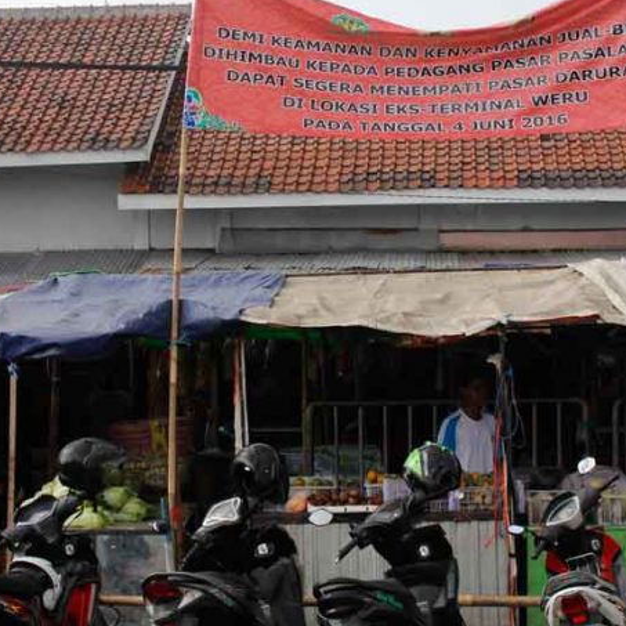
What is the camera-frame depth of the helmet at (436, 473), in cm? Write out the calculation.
Edges: (402, 472), (462, 472)
True size across the line of sight ≈ 29.9 cm
Size in pixels = 462 - 402 = 60 px
Focal length ≈ 1370 px
Distance = focal length * true size / size in pixels = 1370 * 29.9 / 60 = 682.7 cm
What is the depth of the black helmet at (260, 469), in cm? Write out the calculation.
Edges: (260, 442), (260, 502)
True size across the line of sight ≈ 30.1 cm
Size in pixels = 502 - 442 = 60 px
Distance = focal length * true size / size in pixels = 1370 * 30.1 / 60 = 687.3 cm
